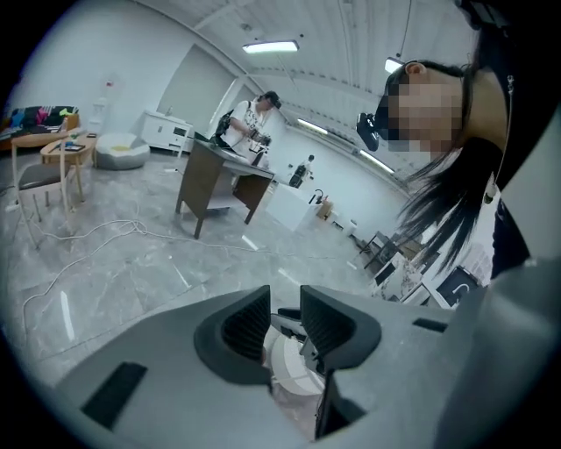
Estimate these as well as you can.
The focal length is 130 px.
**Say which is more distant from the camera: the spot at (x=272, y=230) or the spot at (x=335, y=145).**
The spot at (x=335, y=145)

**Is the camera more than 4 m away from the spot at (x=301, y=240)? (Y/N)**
N

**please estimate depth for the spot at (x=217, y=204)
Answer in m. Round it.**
1.3 m

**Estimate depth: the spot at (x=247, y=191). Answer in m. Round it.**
1.6 m

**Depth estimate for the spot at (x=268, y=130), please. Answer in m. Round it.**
4.4 m

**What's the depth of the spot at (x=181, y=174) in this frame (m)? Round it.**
1.8 m

